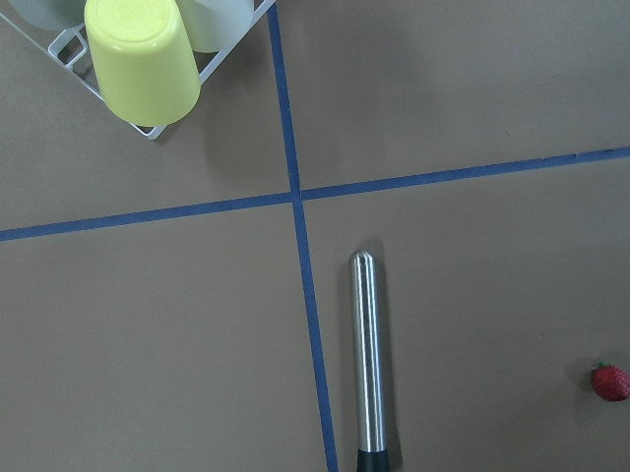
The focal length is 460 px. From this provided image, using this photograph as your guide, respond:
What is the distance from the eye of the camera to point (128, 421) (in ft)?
1.378

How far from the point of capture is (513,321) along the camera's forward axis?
16.60 inches

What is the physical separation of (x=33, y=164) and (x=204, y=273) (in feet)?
0.642

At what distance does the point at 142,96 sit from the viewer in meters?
0.319

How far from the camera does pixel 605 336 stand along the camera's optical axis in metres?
0.419

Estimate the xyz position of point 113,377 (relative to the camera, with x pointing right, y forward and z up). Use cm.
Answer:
(-18.6, 42.3, -12.8)

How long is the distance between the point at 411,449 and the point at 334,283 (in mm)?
166

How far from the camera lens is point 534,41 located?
44.0cm

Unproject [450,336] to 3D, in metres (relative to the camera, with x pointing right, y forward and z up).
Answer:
(0.124, 0.421, -0.090)

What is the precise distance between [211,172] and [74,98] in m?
0.152

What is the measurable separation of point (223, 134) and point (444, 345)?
0.286 m

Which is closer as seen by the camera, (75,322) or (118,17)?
(118,17)

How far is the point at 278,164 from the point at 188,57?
0.138 metres

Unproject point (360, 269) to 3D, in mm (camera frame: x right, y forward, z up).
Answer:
(41, 412, -28)

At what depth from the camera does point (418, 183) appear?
17.00 inches

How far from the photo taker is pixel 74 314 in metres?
0.427

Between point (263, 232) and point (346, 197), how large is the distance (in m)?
0.085

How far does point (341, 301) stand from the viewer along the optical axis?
42.5 centimetres

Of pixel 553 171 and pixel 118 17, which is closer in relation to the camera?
pixel 118 17

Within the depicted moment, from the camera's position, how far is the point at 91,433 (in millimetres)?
420

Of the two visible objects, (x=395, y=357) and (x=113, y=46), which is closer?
(x=113, y=46)
